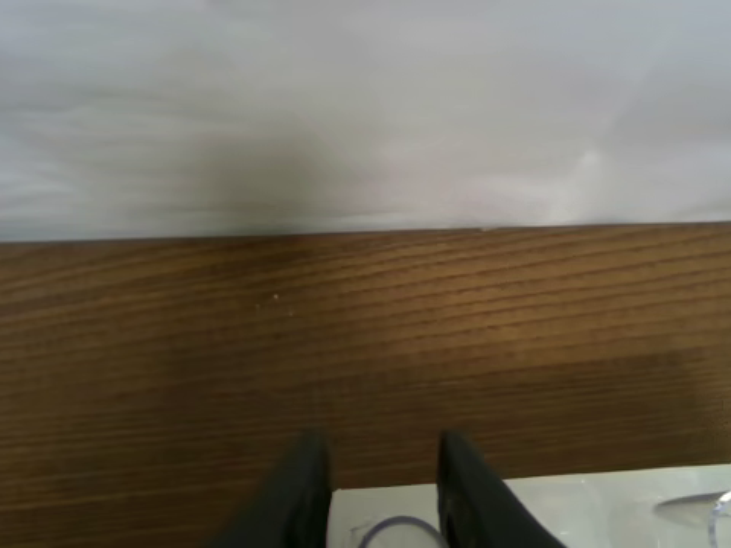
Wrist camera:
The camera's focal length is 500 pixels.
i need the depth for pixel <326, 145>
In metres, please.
0.213 metres.
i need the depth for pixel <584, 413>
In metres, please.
0.220 metres.
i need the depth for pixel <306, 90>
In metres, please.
0.189 metres.
